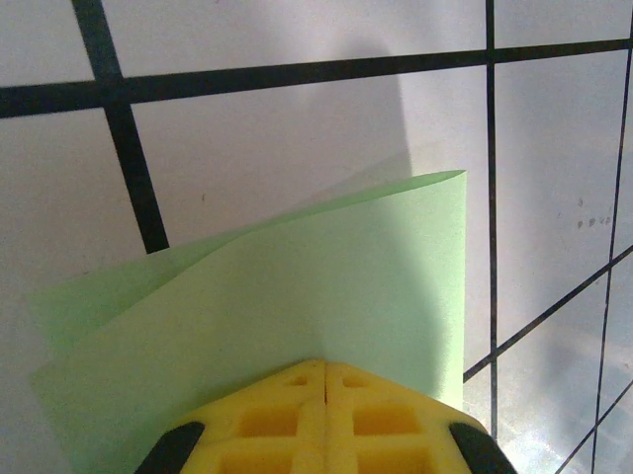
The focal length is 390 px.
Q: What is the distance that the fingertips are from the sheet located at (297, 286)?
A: 26mm.
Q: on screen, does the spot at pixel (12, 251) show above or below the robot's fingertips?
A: Above.
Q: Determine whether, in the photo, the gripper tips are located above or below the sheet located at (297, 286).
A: Below.
